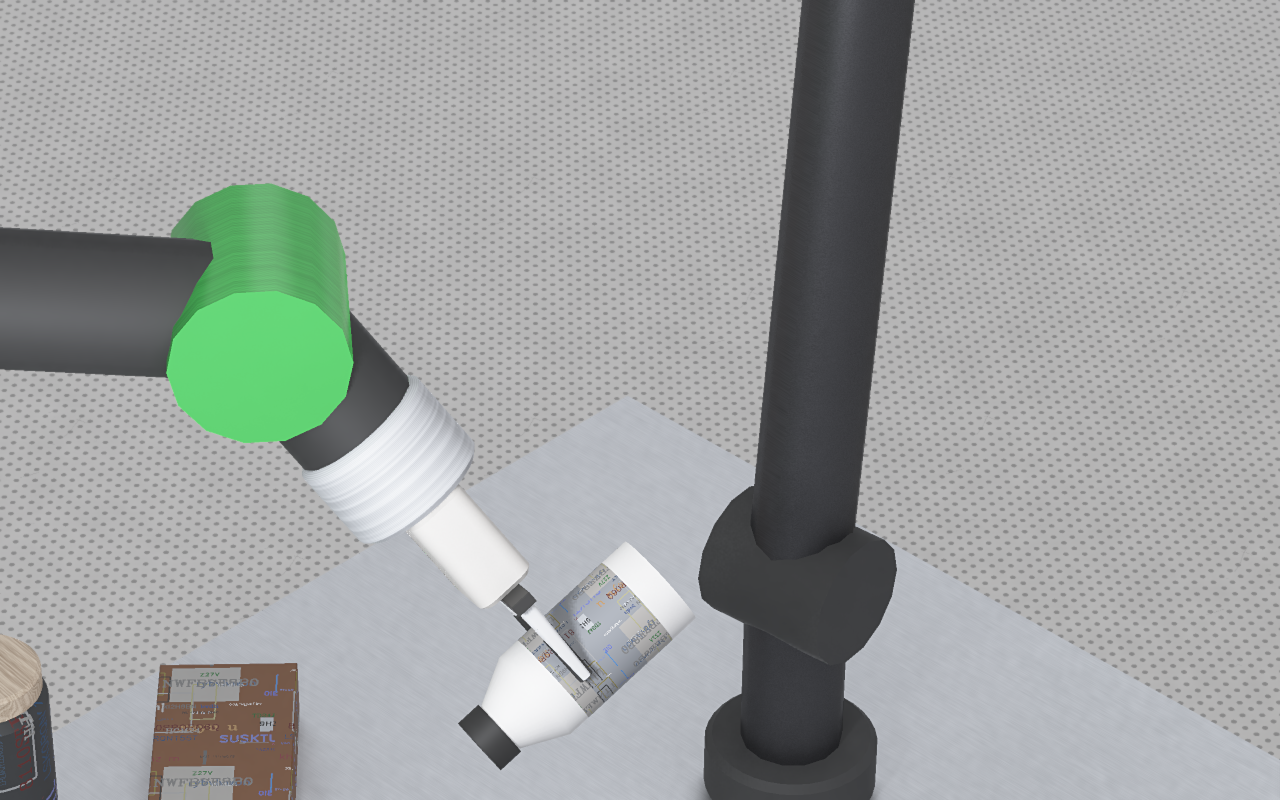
### How far away does the surface at <429, 278> sit from the point where this was shot?
approx. 4.36m

### What distance separates the bottle at pixel <601, 634> from the camera?
approx. 1.98m

### From this vantage point, how far off is the surface at <1205, 487>?
approx. 4.07m

### is the surface at <290, 153> closer than 2m to the camera
no

### What's the depth to the surface at <982, 479>?
approx. 4.08m

### In terms of depth, which comes first from the camera: the surface at <114, 249> or the surface at <807, 662>?
the surface at <114, 249>

### How far does the camera sit from the surface at <8, 795>?
approx. 2.19m

### Measure the bottle at pixel <601, 634> to the surface at <1205, 487>, straight line.
approx. 2.17m

